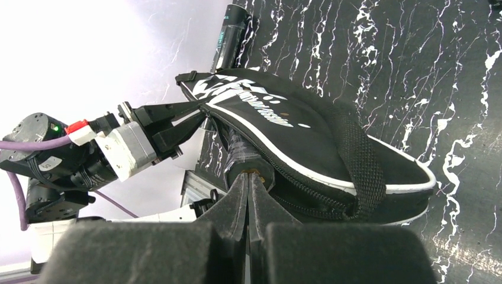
OK, so which way does the bag at 349,180 need to be slid to line up with the gripper, left or right in this view?

Left.

Quick check: is the zipper at 335,204 left or right of the hand in the frame?

Right.

